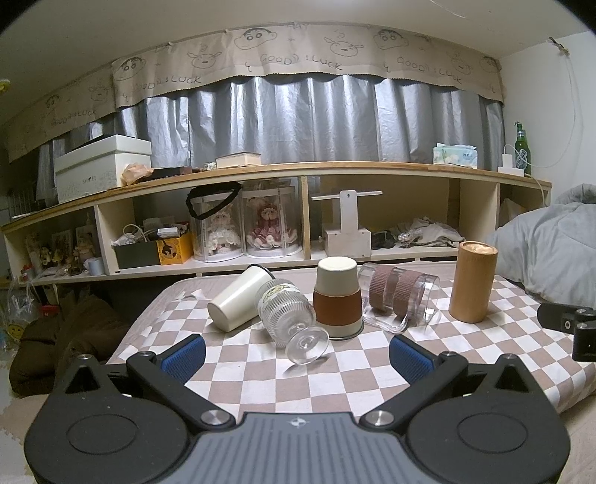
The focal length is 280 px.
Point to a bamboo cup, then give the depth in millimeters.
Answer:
(473,280), 370 millimeters

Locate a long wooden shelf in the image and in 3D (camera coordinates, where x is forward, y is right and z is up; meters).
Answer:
[298,169], at (0.736, 0.002, 0.279)

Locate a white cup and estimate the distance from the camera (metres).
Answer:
[238,302], 0.414 metres

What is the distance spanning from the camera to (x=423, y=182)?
1.00m

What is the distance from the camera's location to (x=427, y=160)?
3.380 feet

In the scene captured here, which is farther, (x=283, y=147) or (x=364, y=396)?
(x=283, y=147)

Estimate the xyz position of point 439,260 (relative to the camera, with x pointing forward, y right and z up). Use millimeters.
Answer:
(854, 479, 33)

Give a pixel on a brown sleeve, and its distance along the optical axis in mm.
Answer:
(337, 298), 379 mm

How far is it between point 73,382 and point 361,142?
3.703 feet

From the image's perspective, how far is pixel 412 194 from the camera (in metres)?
1.01

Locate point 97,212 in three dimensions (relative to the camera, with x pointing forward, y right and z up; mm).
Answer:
(743, -669, 197)

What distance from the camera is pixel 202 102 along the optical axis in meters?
0.94

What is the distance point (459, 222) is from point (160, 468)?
1.27 meters

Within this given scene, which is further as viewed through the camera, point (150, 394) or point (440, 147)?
point (440, 147)

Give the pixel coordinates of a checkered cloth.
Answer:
[260, 376]

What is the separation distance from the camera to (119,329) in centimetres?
60.1

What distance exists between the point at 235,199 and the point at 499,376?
891 mm

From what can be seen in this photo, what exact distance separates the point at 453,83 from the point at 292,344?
1.28m

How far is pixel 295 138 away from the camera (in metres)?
1.01

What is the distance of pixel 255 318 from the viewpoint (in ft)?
1.48

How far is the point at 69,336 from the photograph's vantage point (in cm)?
54.8

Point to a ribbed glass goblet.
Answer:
(287, 317)

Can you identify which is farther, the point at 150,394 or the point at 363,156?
the point at 363,156
